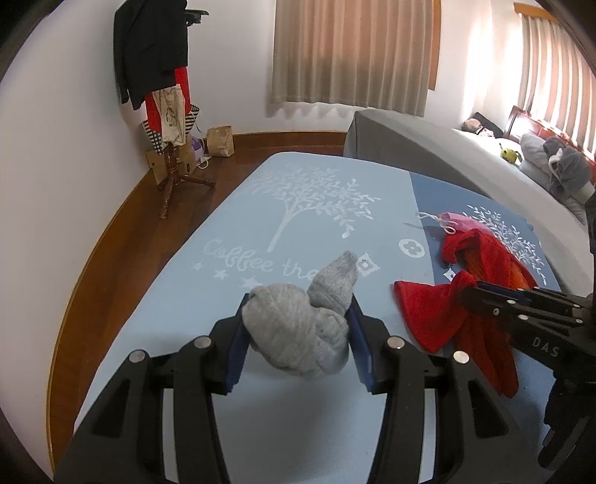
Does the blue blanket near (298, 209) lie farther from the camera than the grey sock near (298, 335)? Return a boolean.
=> True
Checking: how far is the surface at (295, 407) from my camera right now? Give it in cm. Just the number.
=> 12.3
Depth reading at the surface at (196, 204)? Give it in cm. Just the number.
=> 126.0
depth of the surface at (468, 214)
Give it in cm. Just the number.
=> 31.1
